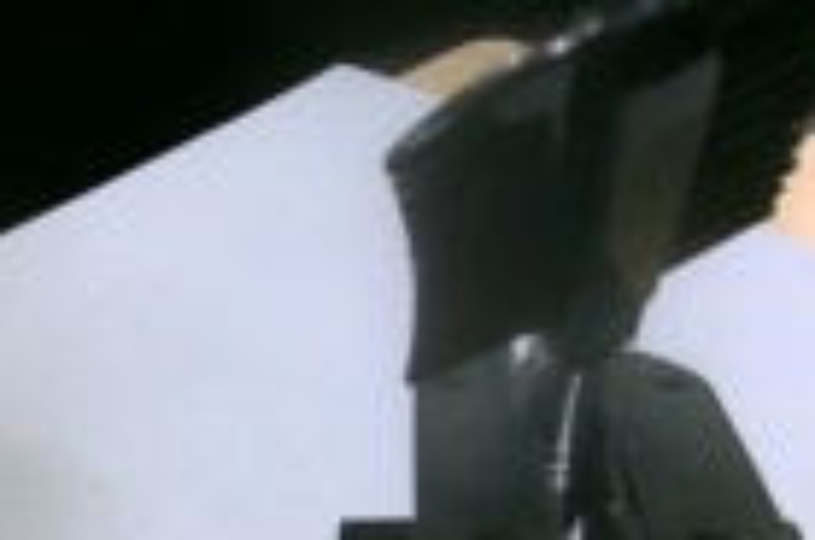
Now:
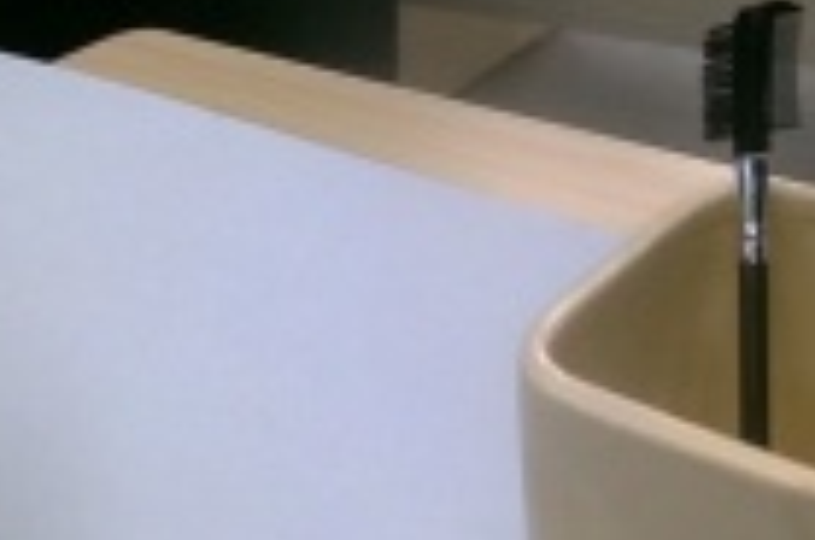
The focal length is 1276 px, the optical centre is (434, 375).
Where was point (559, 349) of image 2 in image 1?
out of view
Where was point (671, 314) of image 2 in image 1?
out of view
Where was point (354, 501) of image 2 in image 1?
out of view
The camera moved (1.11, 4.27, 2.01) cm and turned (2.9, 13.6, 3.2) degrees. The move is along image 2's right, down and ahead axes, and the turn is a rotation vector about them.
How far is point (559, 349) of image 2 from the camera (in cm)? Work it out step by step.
In image 1: out of view, so can't triangulate
Estimated depth ≈ 21.7 cm
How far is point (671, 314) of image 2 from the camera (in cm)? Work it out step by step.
In image 1: out of view, so can't triangulate
Estimated depth ≈ 25.0 cm
